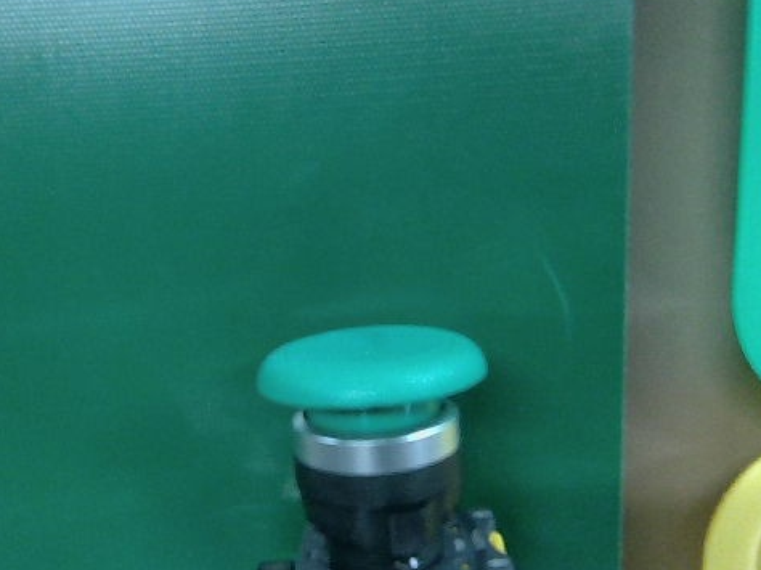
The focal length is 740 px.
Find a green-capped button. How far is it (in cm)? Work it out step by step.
Pixel: (371, 379)
Edges: (260, 391), (485, 369)
Span in the image = √((485 − 260)² + (391 − 369)²) = 226 px
Real span ≈ 4.2 cm
Distance from the camera = focal length × real span / span in the image = 740 × 4.2 / 226 = 13.8 cm
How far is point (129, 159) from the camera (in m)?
0.142
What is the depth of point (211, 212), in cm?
14.4
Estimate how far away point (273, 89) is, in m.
0.140
